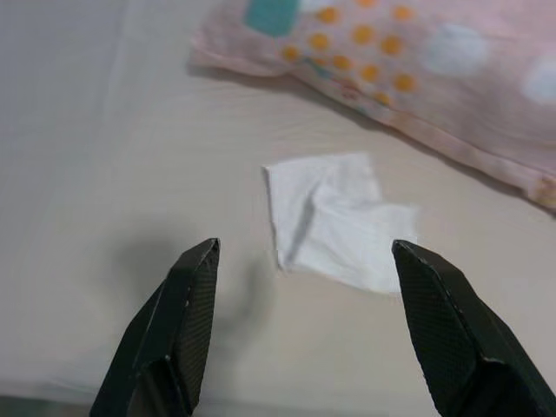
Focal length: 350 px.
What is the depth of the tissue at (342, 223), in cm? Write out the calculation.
Physical span ≈ 12.0 cm
Endpoints: (272, 223), (414, 223)
Apparent span = 414 − 272 = 142 px
Distance = focal length × physical span / apparent span = 350 × 12.0 / 142 = 29.6 cm
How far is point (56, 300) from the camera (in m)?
0.30
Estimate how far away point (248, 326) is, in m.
0.28
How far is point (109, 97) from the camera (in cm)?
38.9
